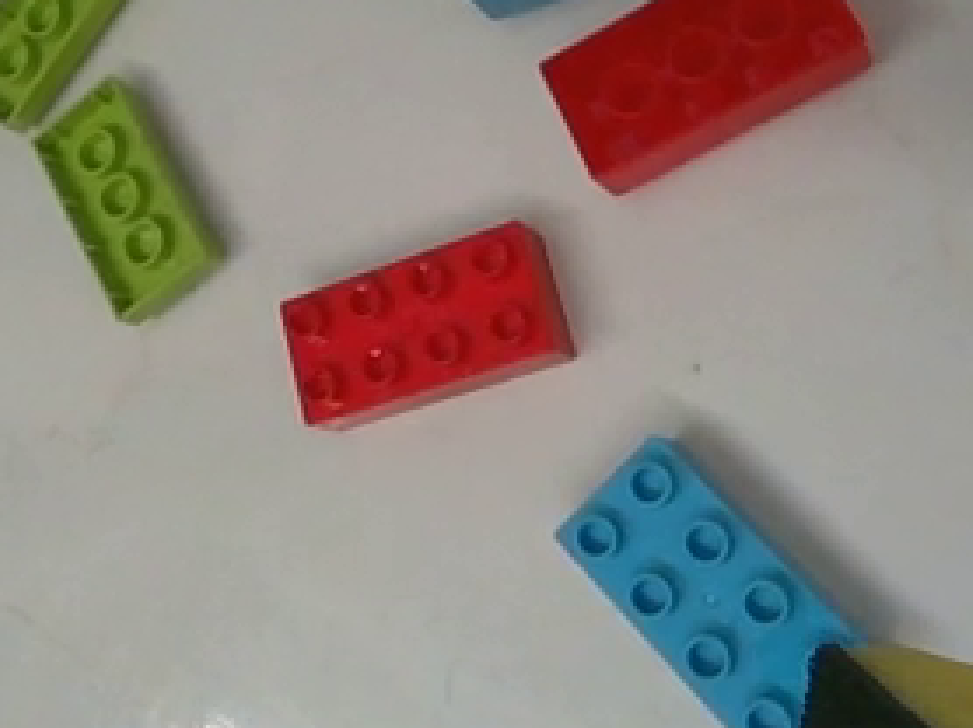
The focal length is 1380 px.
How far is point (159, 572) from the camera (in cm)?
36.0
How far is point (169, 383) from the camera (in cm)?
37.0
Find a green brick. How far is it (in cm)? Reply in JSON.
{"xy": [33, 40], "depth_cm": 40.7}
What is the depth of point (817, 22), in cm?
28.9
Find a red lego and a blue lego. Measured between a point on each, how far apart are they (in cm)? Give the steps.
Red lego: pixel (754, 36), depth ≈ 29.6 cm
Blue lego: pixel (715, 600), depth ≈ 27.8 cm
Offset across the image ≈ 11.7 cm
Depth offset = 29.6 - 27.8 = 1.8 cm
Straight-line distance = √(offset across the image² + depth offset²) = √(11.7² + 1.8²) = 11.8 cm
